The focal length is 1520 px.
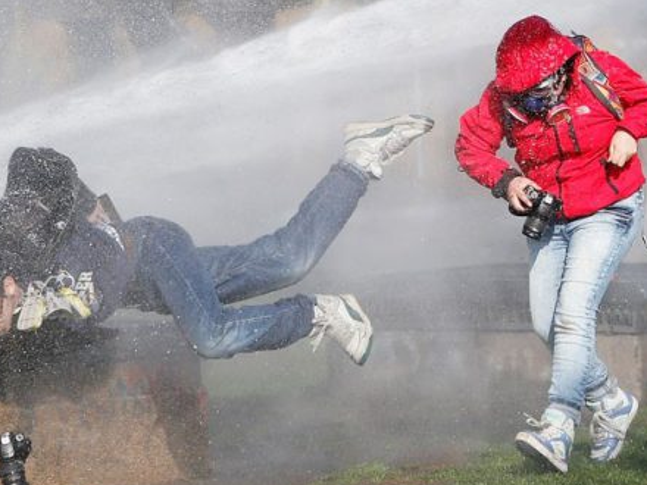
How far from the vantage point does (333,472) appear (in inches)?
298

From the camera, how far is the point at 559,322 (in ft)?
22.2

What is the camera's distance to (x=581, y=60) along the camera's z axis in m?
6.62

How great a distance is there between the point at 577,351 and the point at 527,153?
0.90 meters

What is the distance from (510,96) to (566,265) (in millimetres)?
805

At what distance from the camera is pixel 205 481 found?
7.70m

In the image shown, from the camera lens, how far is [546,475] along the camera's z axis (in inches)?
263

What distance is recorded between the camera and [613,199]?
6.71 m

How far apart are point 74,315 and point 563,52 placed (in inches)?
98.9

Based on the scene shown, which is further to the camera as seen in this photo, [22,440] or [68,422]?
[68,422]

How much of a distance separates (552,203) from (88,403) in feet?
8.35

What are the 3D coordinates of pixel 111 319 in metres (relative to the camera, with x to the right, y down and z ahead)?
(-1.19, 0.43, 8.47)

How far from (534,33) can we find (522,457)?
206 cm

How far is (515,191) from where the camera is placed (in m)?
6.53

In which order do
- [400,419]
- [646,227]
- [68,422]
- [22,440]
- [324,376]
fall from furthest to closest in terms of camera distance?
1. [646,227]
2. [324,376]
3. [400,419]
4. [68,422]
5. [22,440]

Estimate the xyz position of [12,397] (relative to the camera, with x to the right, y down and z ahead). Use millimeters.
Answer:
(-1488, 742, 7238)

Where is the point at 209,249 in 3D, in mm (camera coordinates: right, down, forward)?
(-592, 34, 7876)

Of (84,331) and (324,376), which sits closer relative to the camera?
(84,331)

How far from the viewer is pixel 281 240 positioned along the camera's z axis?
8114 mm

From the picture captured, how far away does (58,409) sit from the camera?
7.41 meters

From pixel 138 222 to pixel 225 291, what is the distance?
0.61 m

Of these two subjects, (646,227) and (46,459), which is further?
(646,227)

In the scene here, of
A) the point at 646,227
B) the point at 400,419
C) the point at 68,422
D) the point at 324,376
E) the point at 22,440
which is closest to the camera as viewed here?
the point at 22,440
